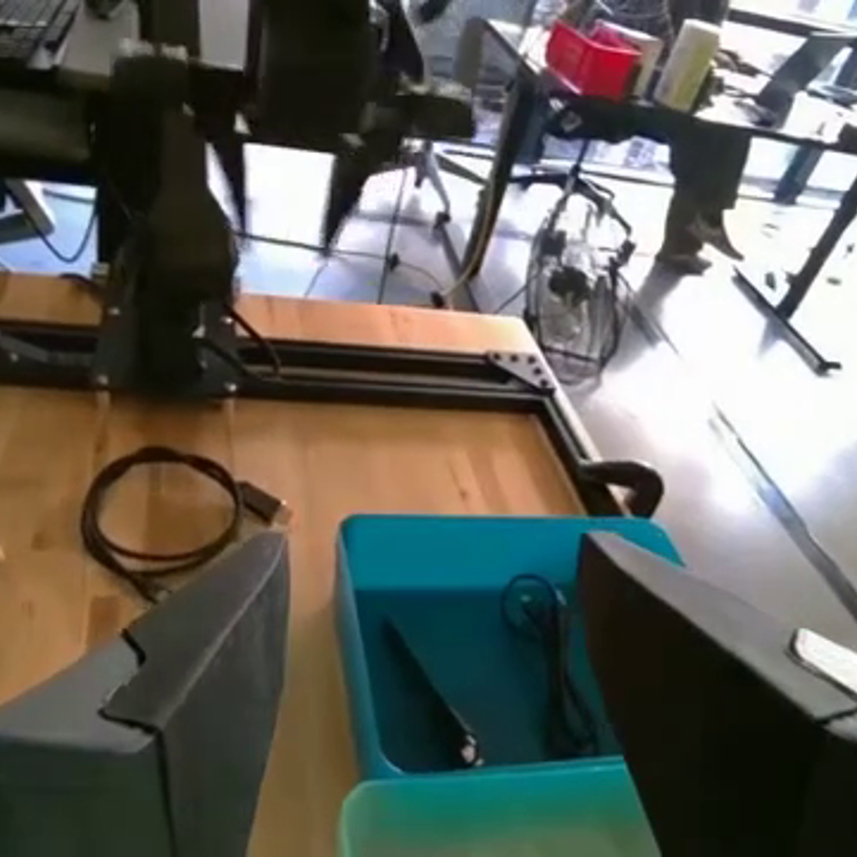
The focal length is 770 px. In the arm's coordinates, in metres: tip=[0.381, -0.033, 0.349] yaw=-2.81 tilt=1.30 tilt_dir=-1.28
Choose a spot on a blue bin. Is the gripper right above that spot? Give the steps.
Blue bin: at (510, 732)
Spot straight below the gripper: below the image
Gap right in the image: about 0.142 m
Gap up in the image: about 0.211 m
Image right, in the arm's axes = (cos(yaw), sin(yaw)) = (cos(-2.81), sin(-2.81)) = (-0.946, -0.326)
Image up, in the arm's axes = (-sin(yaw), cos(yaw)) = (0.326, -0.946)
Move = gap right * image right + gap up * image up = 0.142 * (-0.946, -0.326) + 0.211 * (0.326, -0.946) = (-0.066, -0.246) m
New position = tip + move = (0.381, -0.033) + (-0.066, -0.246) = (0.315, -0.279) m
Length of the move = sqrt((-0.066)^2 + (-0.246)^2) = 0.255 m
Lined up (within 0.02 m)? 0.255 >= 0.02, so no
